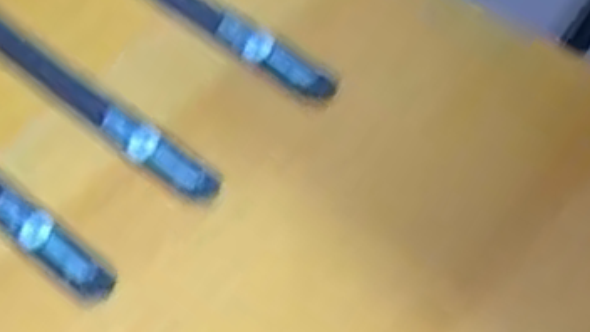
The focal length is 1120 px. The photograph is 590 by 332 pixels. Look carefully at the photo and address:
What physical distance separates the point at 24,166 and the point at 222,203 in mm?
87

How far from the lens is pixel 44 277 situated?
17.35 inches

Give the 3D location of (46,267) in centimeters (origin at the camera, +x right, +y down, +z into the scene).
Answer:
(-10.0, 4.1, 44.4)

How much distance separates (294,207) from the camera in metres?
0.464

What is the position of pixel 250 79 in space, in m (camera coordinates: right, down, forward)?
(-0.020, -0.039, 0.510)

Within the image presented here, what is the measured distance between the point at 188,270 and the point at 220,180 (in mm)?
49

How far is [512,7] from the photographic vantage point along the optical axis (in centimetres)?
133.9

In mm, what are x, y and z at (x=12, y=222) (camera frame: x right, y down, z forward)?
(-116, 23, 456)

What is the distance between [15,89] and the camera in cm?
50.4

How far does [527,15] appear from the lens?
52.95 inches

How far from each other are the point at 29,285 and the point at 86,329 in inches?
1.27

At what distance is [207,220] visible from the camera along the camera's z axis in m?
0.457

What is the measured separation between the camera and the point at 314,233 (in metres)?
0.455

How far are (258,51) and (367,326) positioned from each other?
0.493 feet

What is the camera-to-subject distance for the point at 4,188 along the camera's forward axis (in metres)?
0.467

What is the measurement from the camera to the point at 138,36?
20.79 inches
